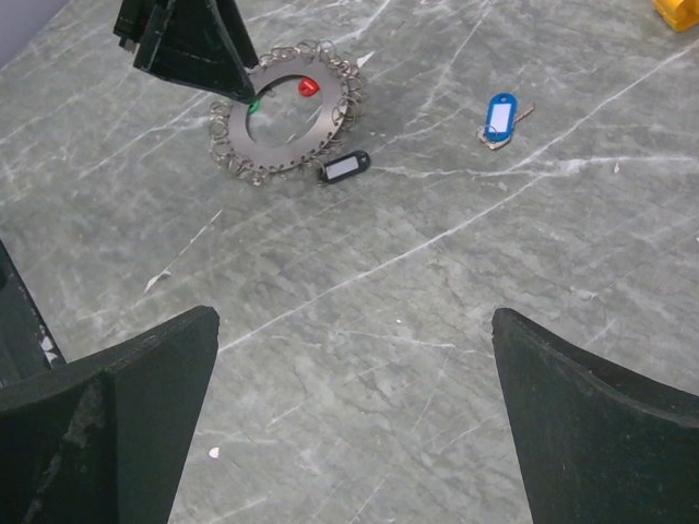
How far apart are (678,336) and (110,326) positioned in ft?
1.566

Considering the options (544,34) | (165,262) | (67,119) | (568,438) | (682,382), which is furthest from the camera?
(67,119)

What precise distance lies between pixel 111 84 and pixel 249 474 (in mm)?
505

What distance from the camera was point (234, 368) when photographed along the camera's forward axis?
1.325 feet

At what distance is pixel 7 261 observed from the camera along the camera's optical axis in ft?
1.812

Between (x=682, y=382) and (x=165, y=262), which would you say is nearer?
(x=682, y=382)

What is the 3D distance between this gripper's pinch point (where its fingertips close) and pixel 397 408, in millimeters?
219

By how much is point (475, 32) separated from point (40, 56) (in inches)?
24.30

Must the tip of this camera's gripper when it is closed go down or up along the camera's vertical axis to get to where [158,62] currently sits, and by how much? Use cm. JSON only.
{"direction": "up", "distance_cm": 15.7}

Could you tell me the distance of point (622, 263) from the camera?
12.82 inches

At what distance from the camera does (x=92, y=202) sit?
0.540 metres

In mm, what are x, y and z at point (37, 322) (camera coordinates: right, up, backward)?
(-323, -63, -503)

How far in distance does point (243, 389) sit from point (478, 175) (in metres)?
0.263

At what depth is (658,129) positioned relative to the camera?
349mm

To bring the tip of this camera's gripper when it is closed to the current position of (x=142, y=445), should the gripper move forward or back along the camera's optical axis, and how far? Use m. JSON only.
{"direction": "back", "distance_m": 0.045}

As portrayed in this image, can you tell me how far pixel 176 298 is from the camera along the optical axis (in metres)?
0.452

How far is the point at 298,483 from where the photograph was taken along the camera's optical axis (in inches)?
13.88

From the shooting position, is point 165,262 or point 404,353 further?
point 165,262

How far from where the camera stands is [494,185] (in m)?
0.379

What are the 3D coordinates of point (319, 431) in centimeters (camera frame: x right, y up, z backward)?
(-2.2, -12.8, -36.0)

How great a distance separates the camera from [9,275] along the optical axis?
1.779 feet

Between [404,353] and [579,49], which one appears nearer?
[404,353]

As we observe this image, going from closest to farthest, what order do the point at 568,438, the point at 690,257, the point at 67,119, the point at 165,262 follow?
1. the point at 568,438
2. the point at 690,257
3. the point at 165,262
4. the point at 67,119

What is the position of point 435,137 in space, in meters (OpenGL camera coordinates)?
(0.076, 0.110, -0.415)

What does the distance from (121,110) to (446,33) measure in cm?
39.2

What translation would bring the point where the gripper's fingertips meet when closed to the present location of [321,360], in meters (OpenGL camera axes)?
(-0.023, -0.061, -0.230)

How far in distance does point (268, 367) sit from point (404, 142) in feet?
0.748
